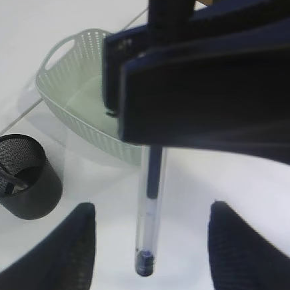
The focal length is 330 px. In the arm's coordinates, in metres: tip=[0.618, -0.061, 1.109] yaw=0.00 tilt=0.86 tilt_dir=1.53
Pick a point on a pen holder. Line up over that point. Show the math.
Pen holder: at (19, 176)
Spot straight below the gripper: (137, 289)
Gap right in the picture ≈ -0.177 m
Gap up in the picture ≈ 0.148 m
Picture right, in the arm's axes = (cos(yaw), sin(yaw)) = (cos(0.00), sin(0.00)) = (1.000, 0.000)
Picture up, in the arm's axes = (-sin(yaw), cos(yaw)) = (0.000, 1.000)
Move = gap right × picture right + gap up × picture up = -0.177 × (1.000, 0.000) + 0.148 × (0.000, 1.000) = (-0.177, 0.148) m
Target = tip + move = (0.618, -0.061) + (-0.177, 0.148) = (0.441, 0.087) m
Length of the move = √((-0.177)² + 0.148²) = 0.231 m
Lined up before moving (within 0.02 m)? 0.231 ≥ 0.02, so no
